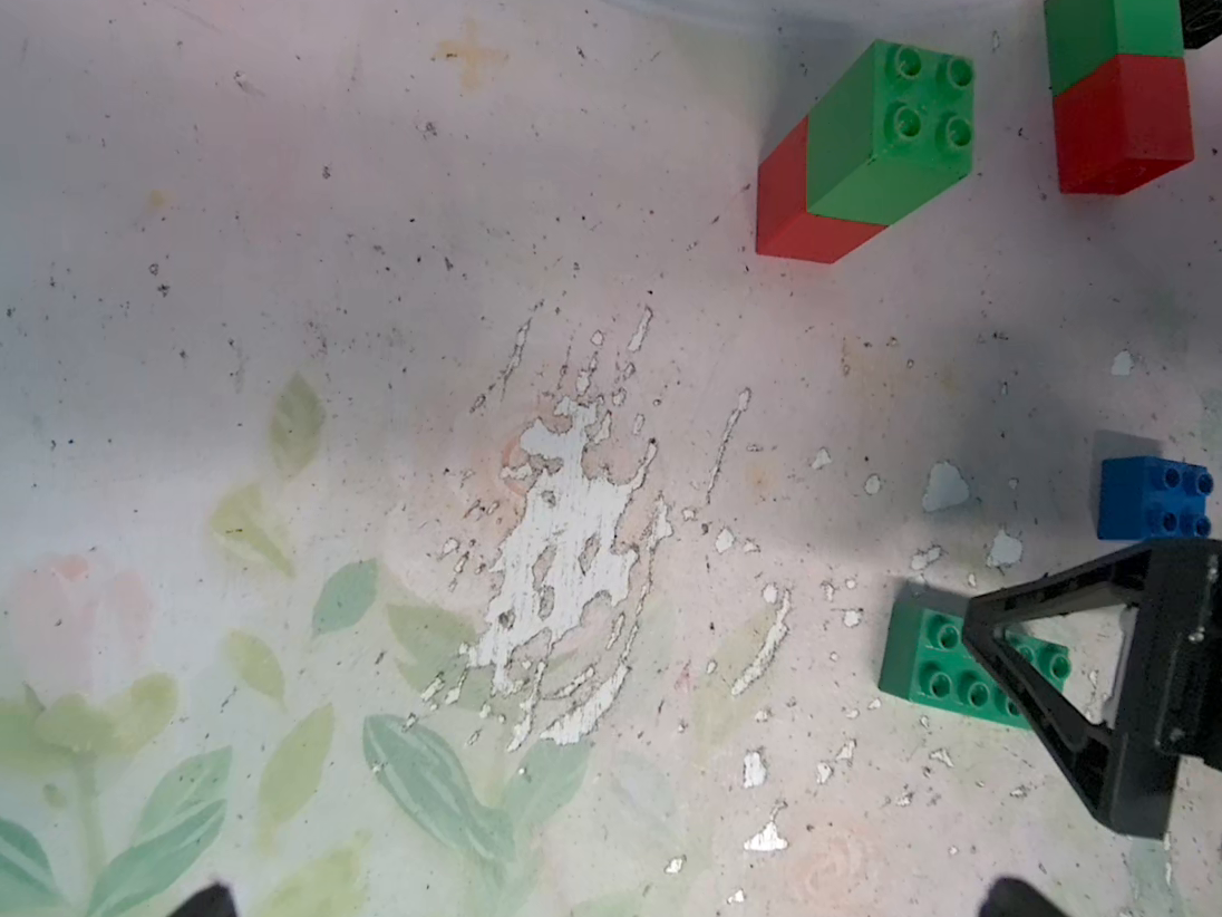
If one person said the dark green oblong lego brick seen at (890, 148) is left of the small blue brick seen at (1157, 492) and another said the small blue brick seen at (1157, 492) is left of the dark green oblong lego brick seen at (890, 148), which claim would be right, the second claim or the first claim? the first claim
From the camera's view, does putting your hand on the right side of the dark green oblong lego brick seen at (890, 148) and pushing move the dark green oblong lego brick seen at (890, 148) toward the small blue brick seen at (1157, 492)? no
